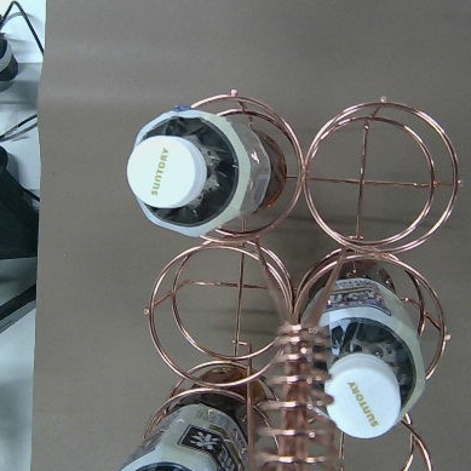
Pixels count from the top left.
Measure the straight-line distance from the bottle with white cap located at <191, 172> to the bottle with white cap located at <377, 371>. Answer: 4.7in
